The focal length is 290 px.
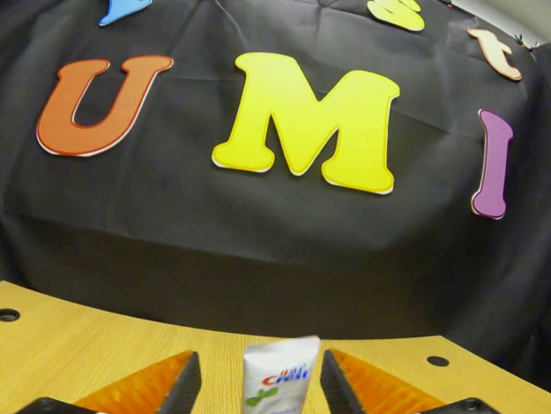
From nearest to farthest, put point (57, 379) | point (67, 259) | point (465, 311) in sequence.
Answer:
point (57, 379) < point (67, 259) < point (465, 311)

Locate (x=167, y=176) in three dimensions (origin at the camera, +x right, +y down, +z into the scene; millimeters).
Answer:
(-186, -65, 467)

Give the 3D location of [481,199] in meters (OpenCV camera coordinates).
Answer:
(0.471, -0.037, 0.523)

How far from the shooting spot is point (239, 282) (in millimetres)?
464

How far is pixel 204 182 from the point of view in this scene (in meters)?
0.475

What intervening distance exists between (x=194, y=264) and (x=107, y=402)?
1.334 feet

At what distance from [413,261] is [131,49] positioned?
81.0 centimetres

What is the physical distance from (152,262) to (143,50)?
20.91 inches

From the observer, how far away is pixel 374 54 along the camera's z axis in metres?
0.555

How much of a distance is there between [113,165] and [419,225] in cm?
59.7

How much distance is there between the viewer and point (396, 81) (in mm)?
546

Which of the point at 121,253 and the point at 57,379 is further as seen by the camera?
the point at 121,253

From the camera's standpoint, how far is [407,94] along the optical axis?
54.4cm

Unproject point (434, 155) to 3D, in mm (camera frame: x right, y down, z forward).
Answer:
(335, -134, 526)

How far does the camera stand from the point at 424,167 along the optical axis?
522 mm

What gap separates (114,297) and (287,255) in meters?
0.331

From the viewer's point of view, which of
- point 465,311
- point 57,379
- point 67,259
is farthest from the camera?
point 465,311

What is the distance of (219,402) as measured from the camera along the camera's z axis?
0.255 meters

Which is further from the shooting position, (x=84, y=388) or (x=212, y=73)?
(x=212, y=73)

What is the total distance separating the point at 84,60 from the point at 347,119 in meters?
0.625

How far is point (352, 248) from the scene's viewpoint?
1.608ft

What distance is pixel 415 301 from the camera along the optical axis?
0.525 m

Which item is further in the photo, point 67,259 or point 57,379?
point 67,259
